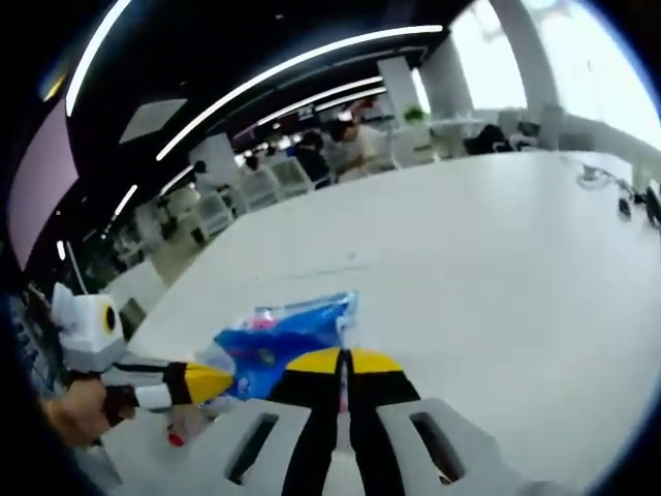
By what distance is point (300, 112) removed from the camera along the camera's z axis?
2736 mm

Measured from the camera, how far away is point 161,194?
430.5cm

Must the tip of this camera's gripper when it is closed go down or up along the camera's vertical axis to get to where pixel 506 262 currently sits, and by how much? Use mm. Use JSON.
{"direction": "up", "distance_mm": 39}

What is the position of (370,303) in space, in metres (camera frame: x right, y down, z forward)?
(0.041, 0.071, 0.296)

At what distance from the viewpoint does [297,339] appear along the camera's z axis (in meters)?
0.158

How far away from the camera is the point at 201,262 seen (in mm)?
694

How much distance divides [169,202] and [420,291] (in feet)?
20.842

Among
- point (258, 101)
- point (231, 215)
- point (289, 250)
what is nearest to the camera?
point (289, 250)

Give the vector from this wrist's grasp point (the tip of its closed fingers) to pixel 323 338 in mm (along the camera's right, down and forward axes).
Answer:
(-24, 11, 31)

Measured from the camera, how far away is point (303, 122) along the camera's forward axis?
280.2 centimetres

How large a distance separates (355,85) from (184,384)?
6030mm

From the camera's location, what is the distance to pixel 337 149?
86.20 inches

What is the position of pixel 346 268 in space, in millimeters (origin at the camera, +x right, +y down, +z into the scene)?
(10, 29, 384)

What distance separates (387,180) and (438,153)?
3.780m

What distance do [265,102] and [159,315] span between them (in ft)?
18.868

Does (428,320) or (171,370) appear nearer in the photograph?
(171,370)

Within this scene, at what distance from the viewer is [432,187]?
0.565 m

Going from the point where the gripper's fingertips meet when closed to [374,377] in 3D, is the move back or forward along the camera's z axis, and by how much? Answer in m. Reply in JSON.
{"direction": "back", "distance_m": 0.050}

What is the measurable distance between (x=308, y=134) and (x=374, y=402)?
244.4 centimetres

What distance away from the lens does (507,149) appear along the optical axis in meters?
1.474

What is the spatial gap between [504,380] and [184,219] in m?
5.729

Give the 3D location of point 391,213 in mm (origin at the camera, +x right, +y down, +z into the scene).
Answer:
(123, -92, 508)

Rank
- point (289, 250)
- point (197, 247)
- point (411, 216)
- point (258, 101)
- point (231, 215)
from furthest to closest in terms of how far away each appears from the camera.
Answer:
point (258, 101), point (197, 247), point (231, 215), point (289, 250), point (411, 216)

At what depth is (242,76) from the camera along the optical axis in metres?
2.623

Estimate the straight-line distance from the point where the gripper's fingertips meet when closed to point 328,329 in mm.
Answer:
40

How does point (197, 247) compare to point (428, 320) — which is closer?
point (428, 320)

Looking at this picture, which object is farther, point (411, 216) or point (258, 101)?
point (258, 101)
